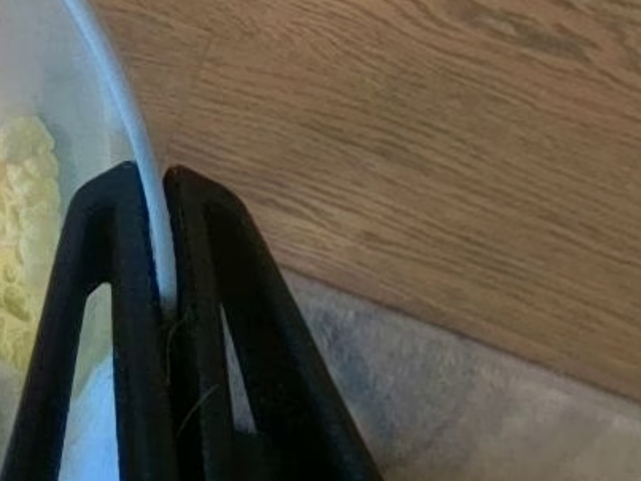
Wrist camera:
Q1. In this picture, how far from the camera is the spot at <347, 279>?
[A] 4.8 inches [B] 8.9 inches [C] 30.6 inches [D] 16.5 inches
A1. C

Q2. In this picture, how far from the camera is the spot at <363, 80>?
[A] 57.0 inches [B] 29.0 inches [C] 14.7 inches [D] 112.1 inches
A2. B

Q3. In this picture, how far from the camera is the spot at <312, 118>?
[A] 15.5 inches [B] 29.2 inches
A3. B

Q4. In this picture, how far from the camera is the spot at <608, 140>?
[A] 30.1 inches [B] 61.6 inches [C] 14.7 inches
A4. A

